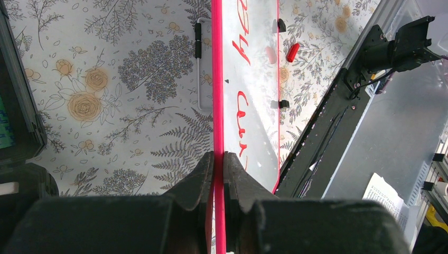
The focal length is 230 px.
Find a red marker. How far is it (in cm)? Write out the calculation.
Position in the image: (294, 48)
Edge pixels: (289, 61), (297, 43)
Size in the image = sqrt((297 - 289)**2 + (61 - 43)**2) = 20 px
True size ~ 4.2 cm
Depth = focal length * true size / size in the image = 230 * 4.2 / 20 = 48.3 cm
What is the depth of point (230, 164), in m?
0.113
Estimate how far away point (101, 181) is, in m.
0.316
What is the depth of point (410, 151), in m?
0.682
